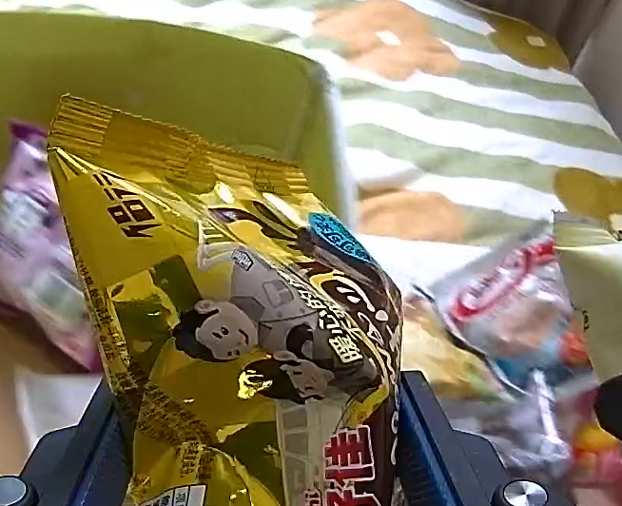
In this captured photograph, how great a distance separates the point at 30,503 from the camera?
0.237 feet

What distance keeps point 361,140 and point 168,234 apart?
2.708ft

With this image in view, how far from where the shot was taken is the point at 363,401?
0.316 feet

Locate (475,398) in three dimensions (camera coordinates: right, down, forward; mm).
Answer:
(102, 90, 346)

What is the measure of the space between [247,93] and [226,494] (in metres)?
0.374

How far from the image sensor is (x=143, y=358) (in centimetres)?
9.2

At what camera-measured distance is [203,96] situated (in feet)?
1.400

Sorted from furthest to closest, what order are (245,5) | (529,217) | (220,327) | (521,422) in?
(245,5) > (529,217) > (521,422) > (220,327)

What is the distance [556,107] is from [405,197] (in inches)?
22.59

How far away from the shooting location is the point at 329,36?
3.580 ft

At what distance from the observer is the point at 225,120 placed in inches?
17.33

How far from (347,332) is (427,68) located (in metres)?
1.104

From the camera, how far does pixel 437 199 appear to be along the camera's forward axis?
0.852 metres

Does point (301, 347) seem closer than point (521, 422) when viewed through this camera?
Yes

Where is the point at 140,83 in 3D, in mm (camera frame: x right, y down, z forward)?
(-127, -127, 413)

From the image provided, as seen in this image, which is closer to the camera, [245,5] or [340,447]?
[340,447]

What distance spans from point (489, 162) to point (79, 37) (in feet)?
2.433

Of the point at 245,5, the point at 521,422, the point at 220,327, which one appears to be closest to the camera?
the point at 220,327

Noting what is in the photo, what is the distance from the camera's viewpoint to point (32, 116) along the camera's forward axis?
0.405 meters

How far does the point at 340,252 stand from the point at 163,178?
0.116 ft

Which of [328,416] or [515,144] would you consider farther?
[515,144]

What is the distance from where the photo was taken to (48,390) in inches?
12.01

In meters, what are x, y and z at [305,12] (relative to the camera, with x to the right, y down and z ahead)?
(-0.006, -0.490, 1.127)
